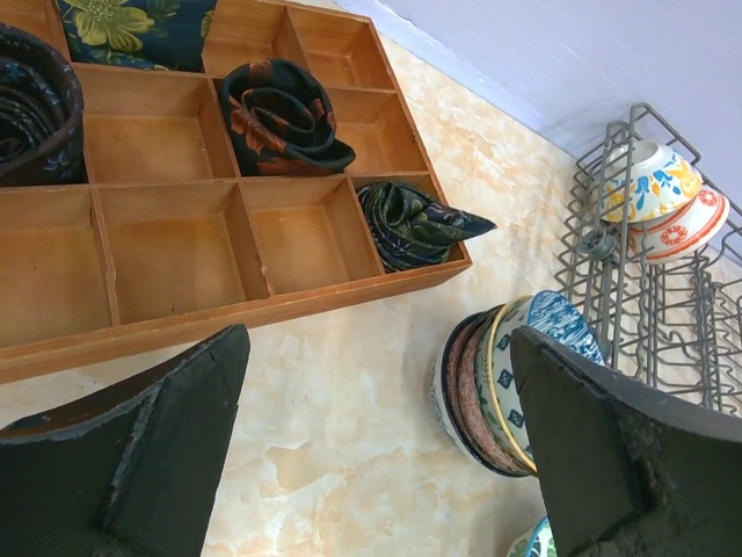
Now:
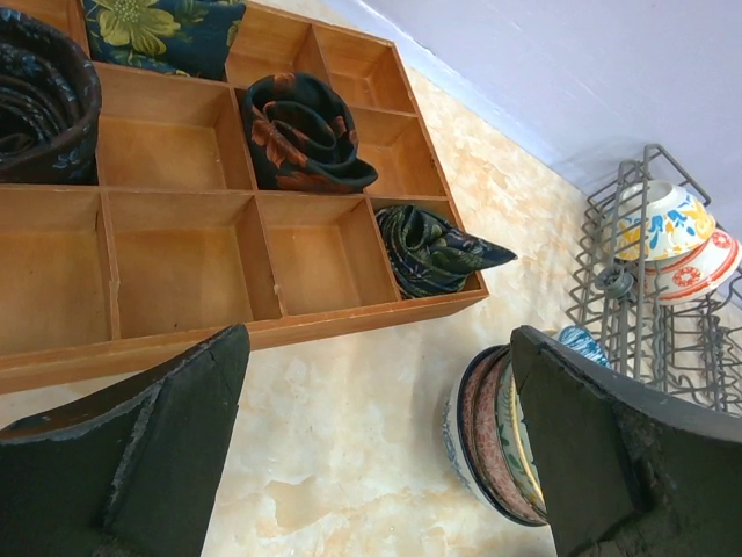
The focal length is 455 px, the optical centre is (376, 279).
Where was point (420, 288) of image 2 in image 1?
[404, 261]
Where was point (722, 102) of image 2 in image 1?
[708, 56]
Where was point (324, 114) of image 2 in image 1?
[302, 98]
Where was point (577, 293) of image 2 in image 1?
[566, 256]
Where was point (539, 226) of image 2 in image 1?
[527, 193]
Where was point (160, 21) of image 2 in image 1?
[134, 18]
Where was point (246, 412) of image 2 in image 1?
[244, 386]
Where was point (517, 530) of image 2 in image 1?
[506, 482]
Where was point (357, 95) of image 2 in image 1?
[338, 74]
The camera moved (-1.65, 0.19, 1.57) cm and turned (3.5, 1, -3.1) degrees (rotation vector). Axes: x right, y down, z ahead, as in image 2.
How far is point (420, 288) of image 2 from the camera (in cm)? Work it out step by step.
In image 1: (404, 261)
Lens distortion: small
Corrected for the turn = (404, 261) rotated by (-3.5, -1, 3.1) degrees = (396, 290)
Parallax in x = 396 - 420 = -24 px
Pixels from centre = 396 - 376 = 20 px
Depth = (focal length * move right - pixels from centre * move ahead) / parallax = (455 * (-1.65) - 20 * 1.57) / (-24) = (-750.75 - 31.4) / (-24) = -782.15 / (-24) = 32.6 cm
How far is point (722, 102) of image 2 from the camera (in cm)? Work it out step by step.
In image 1: (708, 56)
Lens distortion: small
Corrected for the turn = (708, 56) rotated by (-3.5, -1, 3.1) degrees = (698, 109)
Parallax in x = 698 - 722 = -24 px
Pixels from centre = 698 - 376 = 322 px
Depth = (focal length * move right - pixels from centre * move ahead) / parallax = (455 * (-1.65) - 322 * 1.57) / (-24) = (-750.75 - 505.54) / (-24) = -1256.29 / (-24) = 52.3 cm
